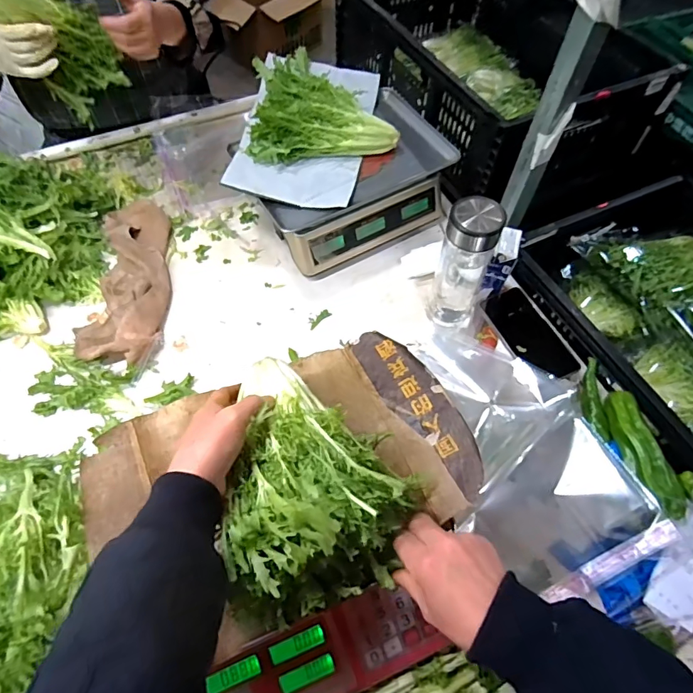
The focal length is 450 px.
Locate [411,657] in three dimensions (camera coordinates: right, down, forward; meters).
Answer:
(0.068, 0.325, 0.469)

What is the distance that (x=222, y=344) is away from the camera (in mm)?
700

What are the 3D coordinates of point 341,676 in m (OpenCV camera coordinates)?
(-0.005, 0.337, 0.458)

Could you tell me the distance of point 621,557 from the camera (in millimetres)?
522

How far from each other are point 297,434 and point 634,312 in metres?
0.629

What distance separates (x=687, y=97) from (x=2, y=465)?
4.256 ft

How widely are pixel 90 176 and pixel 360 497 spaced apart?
34.31 inches

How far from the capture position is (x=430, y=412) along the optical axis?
1.622ft

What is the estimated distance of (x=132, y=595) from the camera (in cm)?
29.1

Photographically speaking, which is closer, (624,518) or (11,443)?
(624,518)

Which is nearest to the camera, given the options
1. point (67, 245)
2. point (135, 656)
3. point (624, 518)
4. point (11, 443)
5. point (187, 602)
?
point (135, 656)

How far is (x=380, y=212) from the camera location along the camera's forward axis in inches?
28.91

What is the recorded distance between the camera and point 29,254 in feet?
2.333

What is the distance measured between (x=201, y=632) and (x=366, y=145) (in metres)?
0.687

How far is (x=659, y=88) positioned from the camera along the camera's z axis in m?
0.750

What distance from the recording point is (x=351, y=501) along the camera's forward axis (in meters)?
0.382

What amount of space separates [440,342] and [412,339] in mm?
49

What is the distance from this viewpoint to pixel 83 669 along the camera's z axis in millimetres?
260

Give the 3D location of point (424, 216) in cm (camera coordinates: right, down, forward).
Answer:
(13.8, -23.3, 80.2)

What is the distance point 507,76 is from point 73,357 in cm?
101.7

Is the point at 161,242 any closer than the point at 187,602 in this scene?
No

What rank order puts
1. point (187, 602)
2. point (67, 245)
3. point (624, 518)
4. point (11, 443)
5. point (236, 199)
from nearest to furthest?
point (187, 602) < point (624, 518) < point (11, 443) < point (67, 245) < point (236, 199)
